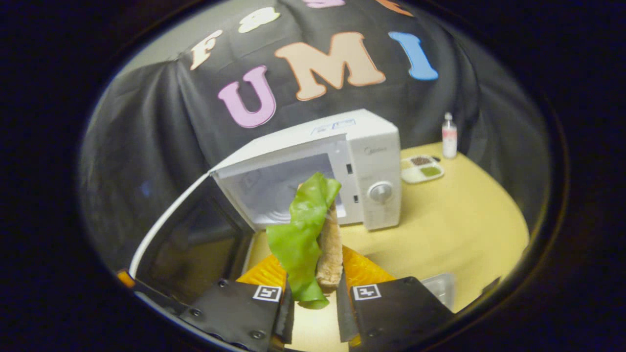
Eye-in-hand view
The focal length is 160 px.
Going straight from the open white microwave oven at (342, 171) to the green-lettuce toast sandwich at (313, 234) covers 199mm.
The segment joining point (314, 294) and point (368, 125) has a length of 274mm.
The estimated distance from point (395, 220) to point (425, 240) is 93mm.
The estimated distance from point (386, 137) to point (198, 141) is 878mm.
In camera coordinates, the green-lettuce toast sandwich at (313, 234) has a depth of 99mm.
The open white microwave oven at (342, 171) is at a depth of 283mm.
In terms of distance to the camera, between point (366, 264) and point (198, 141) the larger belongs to point (198, 141).
